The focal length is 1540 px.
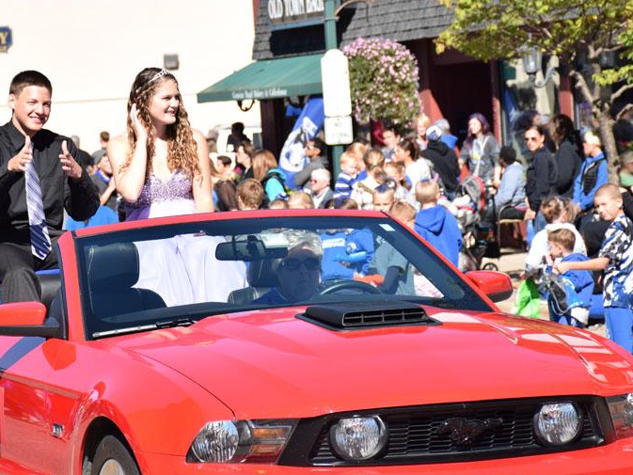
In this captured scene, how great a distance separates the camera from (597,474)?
4.84 metres

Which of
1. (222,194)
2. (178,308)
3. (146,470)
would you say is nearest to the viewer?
(146,470)

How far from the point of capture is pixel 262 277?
6196 mm

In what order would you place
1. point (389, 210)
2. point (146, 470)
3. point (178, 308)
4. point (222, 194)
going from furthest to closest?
point (222, 194)
point (389, 210)
point (178, 308)
point (146, 470)

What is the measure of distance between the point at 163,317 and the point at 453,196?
46.0 ft

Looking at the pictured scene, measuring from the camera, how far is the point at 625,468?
16.1 feet

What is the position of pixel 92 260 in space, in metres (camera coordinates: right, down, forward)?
(-0.90, 0.09, 6.17)

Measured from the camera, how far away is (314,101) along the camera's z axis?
92.2ft

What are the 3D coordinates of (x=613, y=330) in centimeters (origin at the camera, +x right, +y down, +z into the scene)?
(214, 67, 1116)

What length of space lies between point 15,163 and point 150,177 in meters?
1.19

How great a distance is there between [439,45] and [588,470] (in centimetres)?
1592

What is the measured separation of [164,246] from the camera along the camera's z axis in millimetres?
6270

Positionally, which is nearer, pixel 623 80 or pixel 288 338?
pixel 288 338

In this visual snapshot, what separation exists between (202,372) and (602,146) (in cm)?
1468

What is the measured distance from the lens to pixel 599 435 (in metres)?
5.00

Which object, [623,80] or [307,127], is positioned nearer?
[623,80]

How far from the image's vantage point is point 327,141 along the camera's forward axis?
18292 mm

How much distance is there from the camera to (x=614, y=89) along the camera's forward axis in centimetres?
2235

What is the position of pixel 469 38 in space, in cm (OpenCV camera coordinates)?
(201, -262, 2032)

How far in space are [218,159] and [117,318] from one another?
642 inches

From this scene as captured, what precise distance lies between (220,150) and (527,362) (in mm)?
34165

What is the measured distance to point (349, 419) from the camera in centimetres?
475

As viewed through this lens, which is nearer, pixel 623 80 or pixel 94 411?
pixel 94 411
